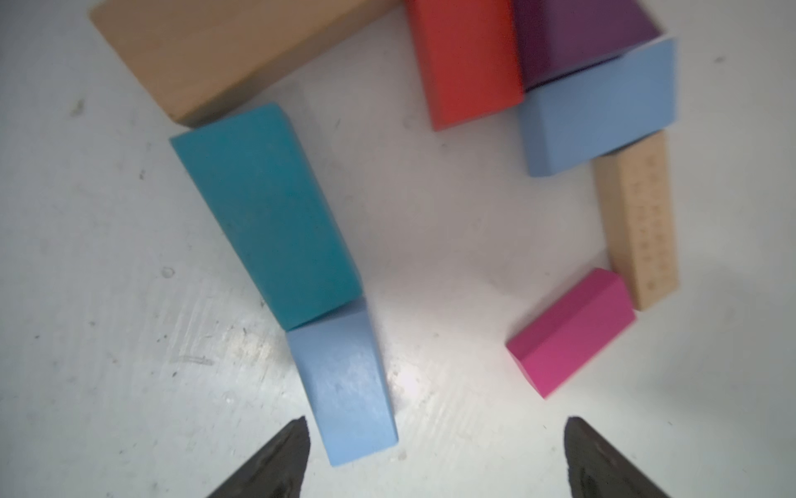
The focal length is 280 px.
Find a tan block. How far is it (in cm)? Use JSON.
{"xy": [631, 173], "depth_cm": 11.6}
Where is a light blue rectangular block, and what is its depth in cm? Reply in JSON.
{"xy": [333, 346], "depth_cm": 10.1}
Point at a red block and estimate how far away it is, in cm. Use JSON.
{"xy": [462, 32], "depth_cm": 8.4}
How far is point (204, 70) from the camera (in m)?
0.074
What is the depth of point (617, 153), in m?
0.114
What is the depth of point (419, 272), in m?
0.118
